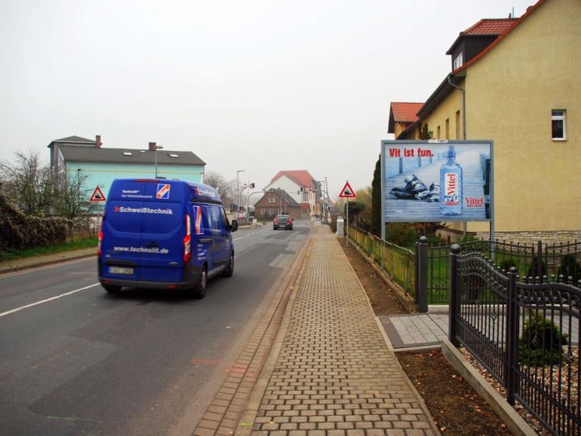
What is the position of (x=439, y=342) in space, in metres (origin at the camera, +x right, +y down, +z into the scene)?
(1.95, 1.63, 6.08)

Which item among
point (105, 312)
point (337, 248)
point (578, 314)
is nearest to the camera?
point (578, 314)

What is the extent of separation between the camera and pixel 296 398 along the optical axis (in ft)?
14.3

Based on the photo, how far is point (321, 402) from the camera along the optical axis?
13.9 feet

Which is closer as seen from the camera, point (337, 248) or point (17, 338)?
point (17, 338)

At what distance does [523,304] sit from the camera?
3695mm

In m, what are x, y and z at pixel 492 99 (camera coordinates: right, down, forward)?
(9.15, -5.38, 21.04)

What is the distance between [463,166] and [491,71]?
1170 centimetres

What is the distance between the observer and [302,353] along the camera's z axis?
5.83m

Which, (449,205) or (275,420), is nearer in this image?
(275,420)

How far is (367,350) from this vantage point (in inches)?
233

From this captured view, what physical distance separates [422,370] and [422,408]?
3.68 ft

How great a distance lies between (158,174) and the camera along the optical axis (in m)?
70.3

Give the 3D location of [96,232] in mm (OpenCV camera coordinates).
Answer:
(-10750, 813, 25462)

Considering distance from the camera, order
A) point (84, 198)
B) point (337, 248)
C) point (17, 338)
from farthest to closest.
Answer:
1. point (84, 198)
2. point (337, 248)
3. point (17, 338)

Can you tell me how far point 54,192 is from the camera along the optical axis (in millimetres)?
25091

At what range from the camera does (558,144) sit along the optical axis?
20886 millimetres

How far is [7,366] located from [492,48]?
72.2 feet

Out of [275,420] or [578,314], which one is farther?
[275,420]

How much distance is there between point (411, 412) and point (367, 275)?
361 inches

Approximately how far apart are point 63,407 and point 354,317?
15.9 ft

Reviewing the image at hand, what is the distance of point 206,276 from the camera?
394 inches

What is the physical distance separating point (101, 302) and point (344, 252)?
14.1m
